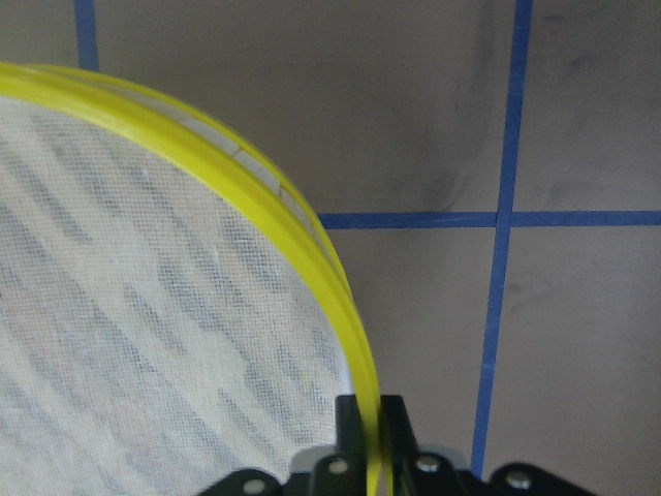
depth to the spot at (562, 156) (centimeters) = 30.0
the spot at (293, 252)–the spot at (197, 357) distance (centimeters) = 6.9
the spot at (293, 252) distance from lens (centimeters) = 12.6
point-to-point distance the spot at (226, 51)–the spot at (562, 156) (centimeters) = 21.2
